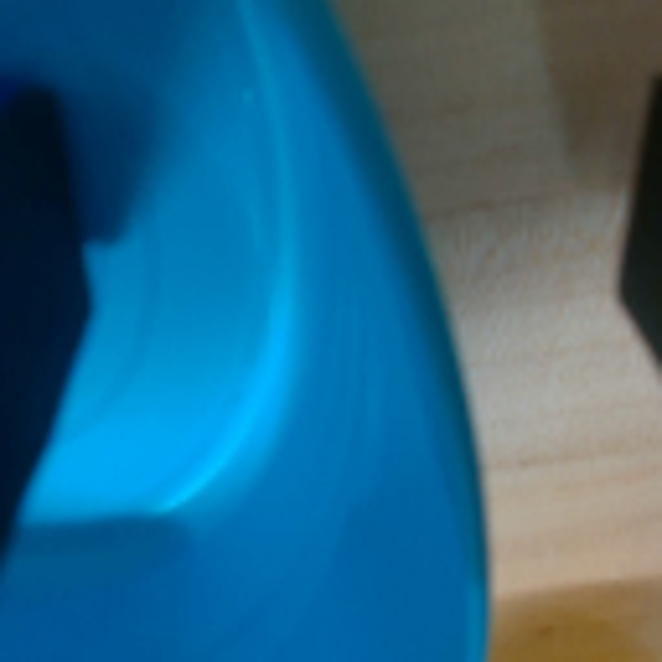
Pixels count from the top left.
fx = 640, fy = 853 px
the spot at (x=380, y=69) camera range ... 7.7 cm
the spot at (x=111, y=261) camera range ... 8.8 cm
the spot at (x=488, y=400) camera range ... 10.4 cm
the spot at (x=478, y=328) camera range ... 9.7 cm
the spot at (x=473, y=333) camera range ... 9.8 cm
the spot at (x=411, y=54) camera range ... 7.7 cm
